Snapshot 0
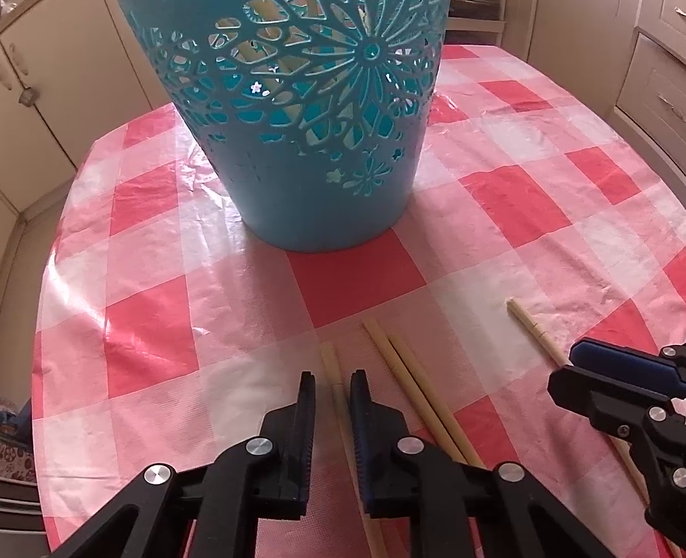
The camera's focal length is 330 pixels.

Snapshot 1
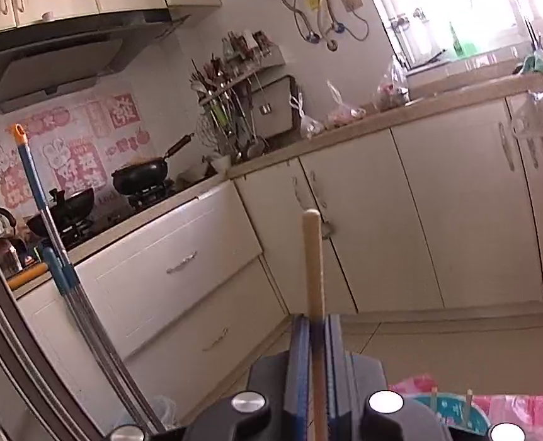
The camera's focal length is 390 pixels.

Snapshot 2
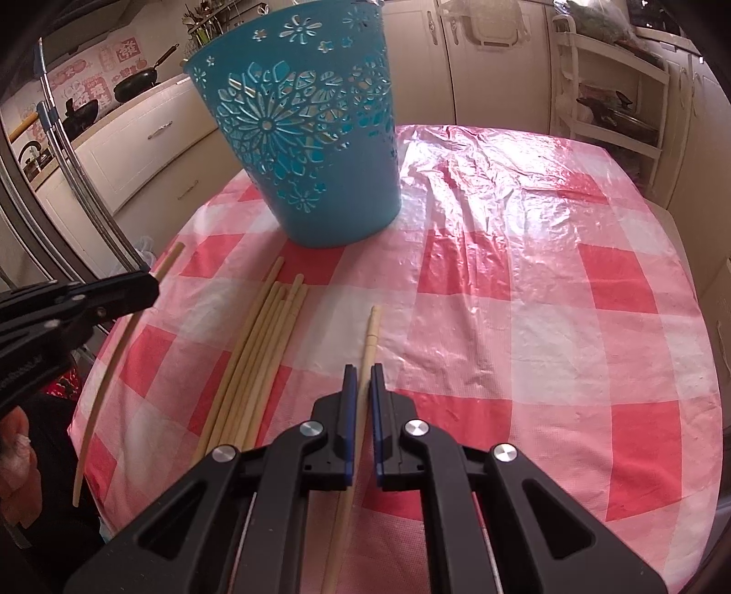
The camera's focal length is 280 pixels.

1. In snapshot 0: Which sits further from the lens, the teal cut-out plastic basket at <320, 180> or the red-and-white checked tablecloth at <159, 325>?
The red-and-white checked tablecloth
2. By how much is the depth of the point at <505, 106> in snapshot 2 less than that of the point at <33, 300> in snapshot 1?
9.9 in
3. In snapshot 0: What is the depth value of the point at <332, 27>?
2.7 in
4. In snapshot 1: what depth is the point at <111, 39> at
57.4 in
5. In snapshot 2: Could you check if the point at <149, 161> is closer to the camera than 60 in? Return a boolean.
True
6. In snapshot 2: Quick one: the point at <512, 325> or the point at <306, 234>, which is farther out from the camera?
The point at <306, 234>
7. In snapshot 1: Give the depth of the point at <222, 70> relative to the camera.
76.8 in
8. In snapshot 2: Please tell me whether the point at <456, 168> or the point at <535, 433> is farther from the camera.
The point at <456, 168>
